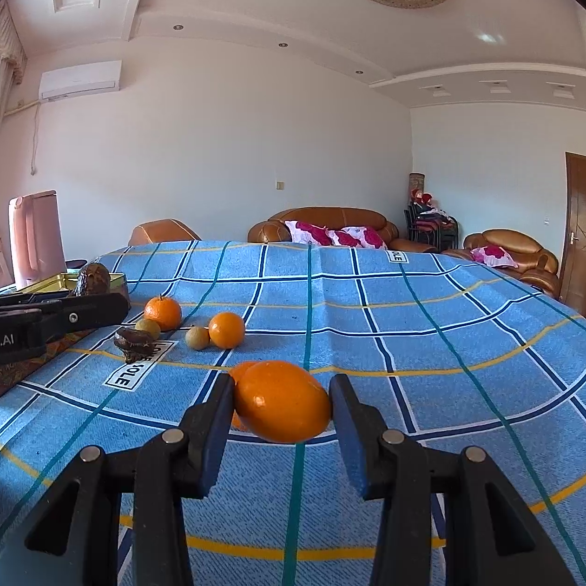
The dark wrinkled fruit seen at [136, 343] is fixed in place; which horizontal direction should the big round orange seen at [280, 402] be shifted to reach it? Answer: Left
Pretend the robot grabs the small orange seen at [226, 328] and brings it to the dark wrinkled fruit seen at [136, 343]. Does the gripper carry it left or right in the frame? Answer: Left
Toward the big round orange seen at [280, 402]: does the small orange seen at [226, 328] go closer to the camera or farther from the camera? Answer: Closer
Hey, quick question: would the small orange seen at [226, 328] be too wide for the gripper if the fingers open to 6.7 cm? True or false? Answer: False
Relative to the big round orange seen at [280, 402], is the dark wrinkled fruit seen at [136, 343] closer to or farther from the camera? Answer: Farther
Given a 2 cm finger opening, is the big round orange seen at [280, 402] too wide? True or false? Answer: True
